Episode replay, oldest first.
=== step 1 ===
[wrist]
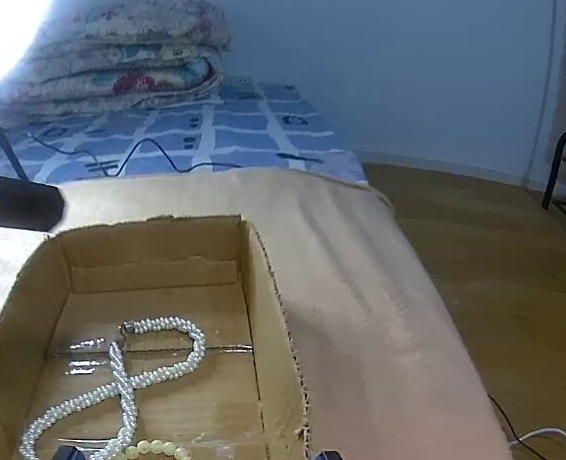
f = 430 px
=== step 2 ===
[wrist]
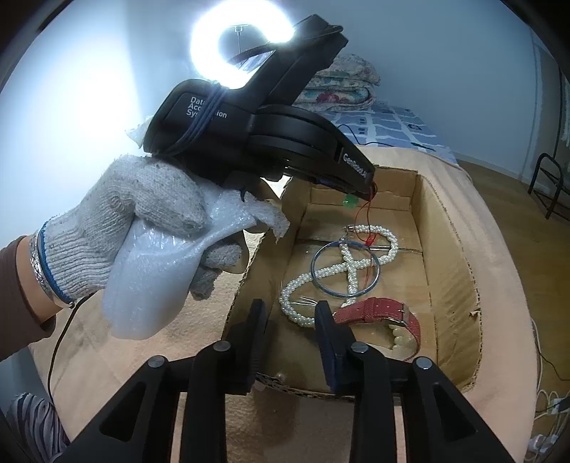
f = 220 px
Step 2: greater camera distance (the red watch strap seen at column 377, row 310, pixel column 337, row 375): The red watch strap seen at column 377, row 310.
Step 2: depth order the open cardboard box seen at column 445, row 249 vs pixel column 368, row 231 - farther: Pixel column 368, row 231.
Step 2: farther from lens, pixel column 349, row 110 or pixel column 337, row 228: Pixel column 349, row 110.
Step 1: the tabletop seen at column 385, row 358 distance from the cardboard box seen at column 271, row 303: 11.0 cm.
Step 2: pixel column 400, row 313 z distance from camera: 12.0 cm.
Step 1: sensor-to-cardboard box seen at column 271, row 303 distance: 26.3 cm.
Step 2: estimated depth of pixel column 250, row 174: 11.0 cm.
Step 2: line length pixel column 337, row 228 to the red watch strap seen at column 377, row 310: 15.8 cm.
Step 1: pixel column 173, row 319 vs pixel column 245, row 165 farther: Pixel column 245, row 165.
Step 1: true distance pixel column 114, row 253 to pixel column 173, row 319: 8.6 cm.
